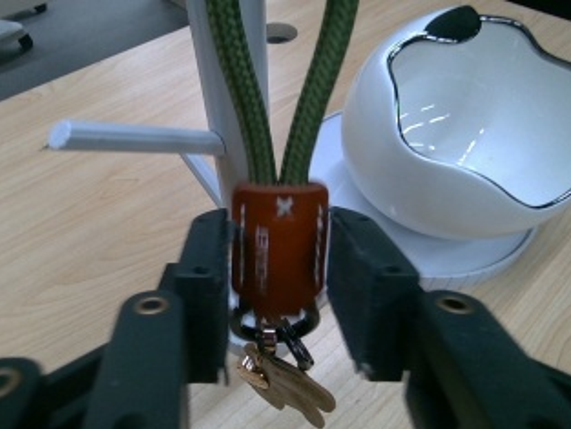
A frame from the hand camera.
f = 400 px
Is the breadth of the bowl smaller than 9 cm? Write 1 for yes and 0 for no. 0
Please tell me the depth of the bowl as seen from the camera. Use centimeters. Approx. 26.5 cm.
